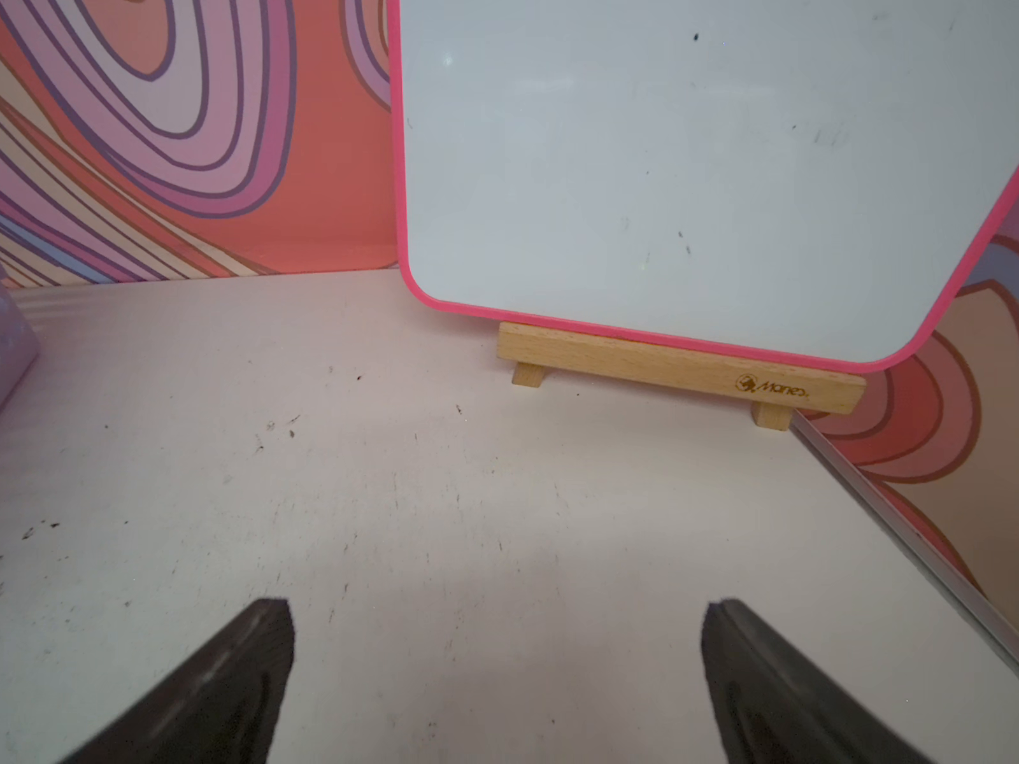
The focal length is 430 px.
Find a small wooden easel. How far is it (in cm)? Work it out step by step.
Pixel: (782, 388)
Edges: (497, 353), (853, 408)
Size in pixels = √((853 − 497)² + (408 − 353)²) = 360 px
Physical size ≈ 20.5 cm
Depth = focal length × physical size / size in pixels = 430 × 20.5 / 360 = 24.5 cm
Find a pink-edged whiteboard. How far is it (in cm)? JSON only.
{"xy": [723, 176], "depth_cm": 20.3}
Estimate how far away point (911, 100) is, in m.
0.180
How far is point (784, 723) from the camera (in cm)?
7.1
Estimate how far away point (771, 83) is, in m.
0.184
